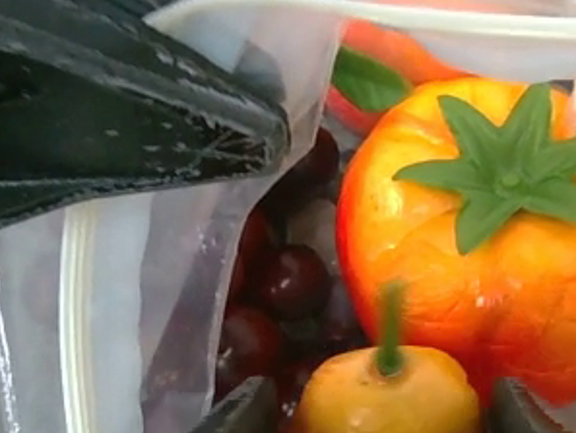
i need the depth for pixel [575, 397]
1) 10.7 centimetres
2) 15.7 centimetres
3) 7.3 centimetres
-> 2)
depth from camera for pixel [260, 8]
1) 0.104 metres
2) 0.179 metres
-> 1)
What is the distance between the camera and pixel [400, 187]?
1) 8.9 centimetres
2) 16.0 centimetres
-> 2)
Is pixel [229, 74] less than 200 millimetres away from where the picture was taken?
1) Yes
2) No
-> 1)
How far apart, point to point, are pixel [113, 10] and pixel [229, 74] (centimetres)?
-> 1.9 centimetres
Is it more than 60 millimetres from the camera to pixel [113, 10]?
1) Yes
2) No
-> 1)
